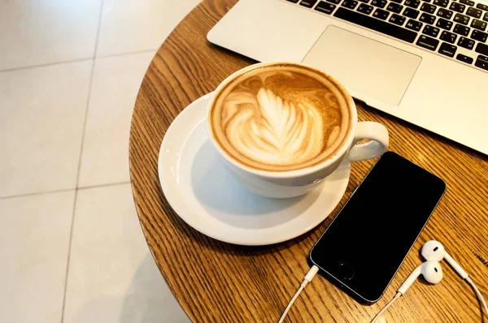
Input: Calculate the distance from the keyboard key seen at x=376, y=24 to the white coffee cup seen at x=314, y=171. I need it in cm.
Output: approximately 24.8 centimeters
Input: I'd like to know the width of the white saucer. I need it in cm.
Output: approximately 14.1 centimeters
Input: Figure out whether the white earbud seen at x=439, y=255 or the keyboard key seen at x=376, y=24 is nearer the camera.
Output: the white earbud
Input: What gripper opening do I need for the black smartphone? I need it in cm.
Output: approximately 6.5 centimeters
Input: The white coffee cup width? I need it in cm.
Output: approximately 12.3 centimeters
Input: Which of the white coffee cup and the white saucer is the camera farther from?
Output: the white saucer
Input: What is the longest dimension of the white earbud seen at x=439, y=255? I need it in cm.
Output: approximately 4.2 centimeters
